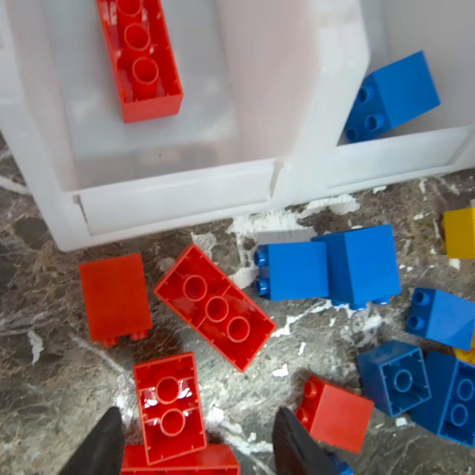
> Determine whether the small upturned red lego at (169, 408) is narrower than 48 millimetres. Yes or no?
yes
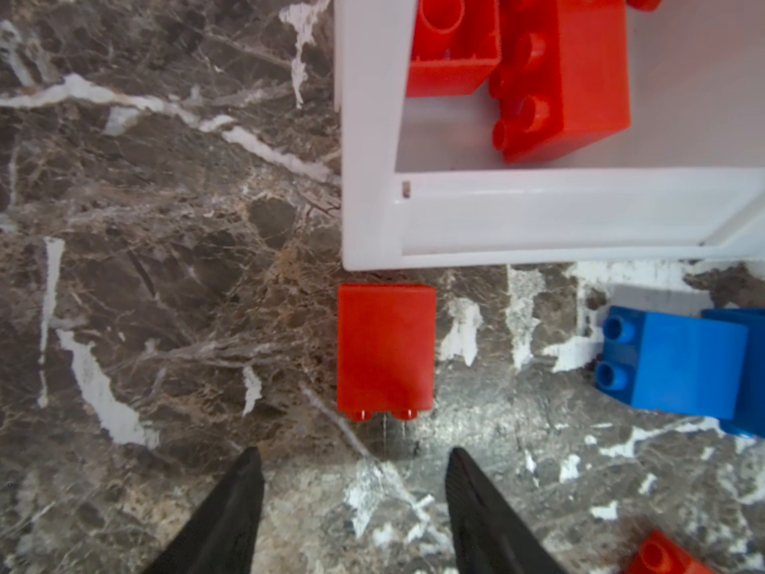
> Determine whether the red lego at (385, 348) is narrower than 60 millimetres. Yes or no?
yes
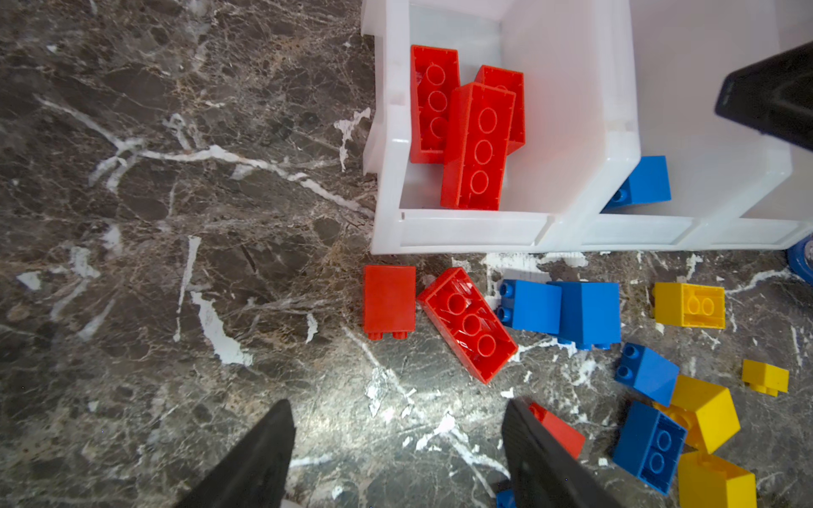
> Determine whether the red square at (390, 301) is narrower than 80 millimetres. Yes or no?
yes
